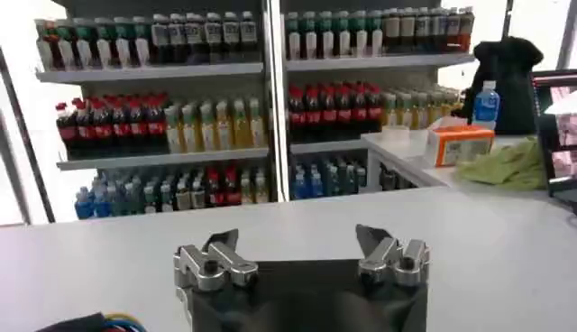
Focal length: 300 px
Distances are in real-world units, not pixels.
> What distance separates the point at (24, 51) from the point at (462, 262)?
Just about 231.8 cm.
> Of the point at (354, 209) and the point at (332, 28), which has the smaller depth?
The nearer one is the point at (354, 209).
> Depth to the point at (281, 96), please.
115.5 cm.
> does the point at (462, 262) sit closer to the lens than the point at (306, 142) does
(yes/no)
yes
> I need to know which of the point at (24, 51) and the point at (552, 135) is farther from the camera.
The point at (24, 51), I'd say.
